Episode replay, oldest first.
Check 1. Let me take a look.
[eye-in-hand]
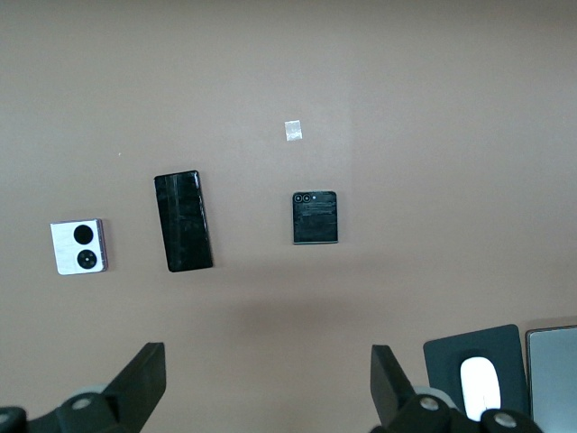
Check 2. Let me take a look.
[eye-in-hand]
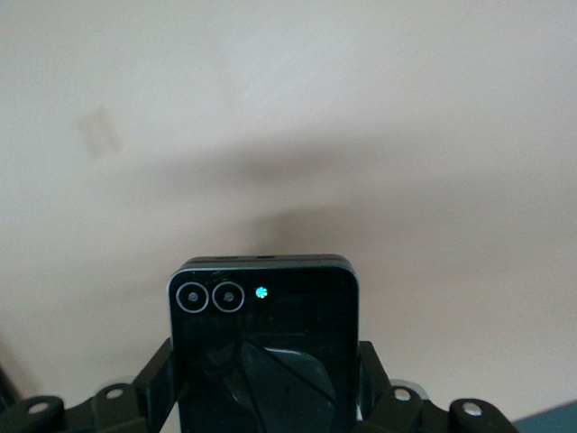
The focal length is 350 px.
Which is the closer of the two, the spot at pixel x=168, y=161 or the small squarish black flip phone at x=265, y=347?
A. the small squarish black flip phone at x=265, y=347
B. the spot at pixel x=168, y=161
A. the small squarish black flip phone at x=265, y=347

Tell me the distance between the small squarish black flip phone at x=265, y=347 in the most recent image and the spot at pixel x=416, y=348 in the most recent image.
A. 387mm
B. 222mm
B. 222mm

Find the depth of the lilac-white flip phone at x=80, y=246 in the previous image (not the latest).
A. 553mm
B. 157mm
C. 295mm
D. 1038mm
A. 553mm

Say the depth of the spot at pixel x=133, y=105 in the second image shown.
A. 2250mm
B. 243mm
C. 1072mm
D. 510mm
B. 243mm

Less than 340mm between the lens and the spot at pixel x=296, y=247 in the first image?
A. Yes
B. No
B. No

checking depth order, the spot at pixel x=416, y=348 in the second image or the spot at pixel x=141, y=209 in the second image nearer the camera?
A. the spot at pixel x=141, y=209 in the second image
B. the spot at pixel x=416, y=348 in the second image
A. the spot at pixel x=141, y=209 in the second image

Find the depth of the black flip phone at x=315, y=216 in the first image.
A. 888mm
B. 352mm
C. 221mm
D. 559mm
D. 559mm

